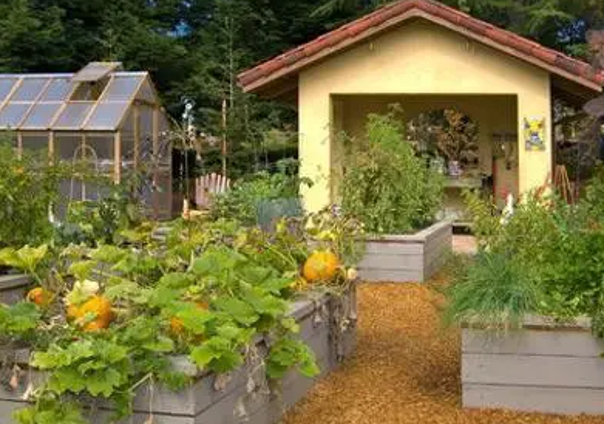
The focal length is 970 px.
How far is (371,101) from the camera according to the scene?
15.3 metres

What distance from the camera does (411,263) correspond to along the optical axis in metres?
8.82

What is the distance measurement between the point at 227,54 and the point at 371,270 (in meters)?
16.2

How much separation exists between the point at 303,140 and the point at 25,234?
7.14 metres

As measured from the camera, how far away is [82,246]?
5439 mm

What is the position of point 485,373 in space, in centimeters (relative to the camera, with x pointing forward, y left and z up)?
(464, -90, -79)

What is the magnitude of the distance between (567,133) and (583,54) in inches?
315

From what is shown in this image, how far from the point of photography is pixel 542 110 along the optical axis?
1260cm

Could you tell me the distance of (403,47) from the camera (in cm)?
1290

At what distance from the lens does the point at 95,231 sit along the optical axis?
7719 millimetres

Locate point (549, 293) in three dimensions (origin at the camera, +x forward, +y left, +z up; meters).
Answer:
(4.68, -1.21, -0.40)

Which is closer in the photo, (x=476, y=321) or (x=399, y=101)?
(x=476, y=321)

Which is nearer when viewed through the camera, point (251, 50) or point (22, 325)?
point (22, 325)

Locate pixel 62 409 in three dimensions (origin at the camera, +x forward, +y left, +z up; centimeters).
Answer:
(358, 88, -72)

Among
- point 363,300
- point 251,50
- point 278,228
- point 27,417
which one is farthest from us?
point 251,50

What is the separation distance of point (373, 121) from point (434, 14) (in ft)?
8.14

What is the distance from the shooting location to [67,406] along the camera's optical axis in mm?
3572

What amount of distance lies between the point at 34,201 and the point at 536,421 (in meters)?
3.73

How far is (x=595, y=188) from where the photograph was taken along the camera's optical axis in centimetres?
593

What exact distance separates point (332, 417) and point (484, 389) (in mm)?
751

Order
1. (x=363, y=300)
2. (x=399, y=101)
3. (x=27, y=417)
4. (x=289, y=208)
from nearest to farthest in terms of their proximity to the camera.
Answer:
(x=27, y=417)
(x=363, y=300)
(x=289, y=208)
(x=399, y=101)

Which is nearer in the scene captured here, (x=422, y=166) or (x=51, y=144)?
(x=422, y=166)

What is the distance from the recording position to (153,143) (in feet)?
57.9
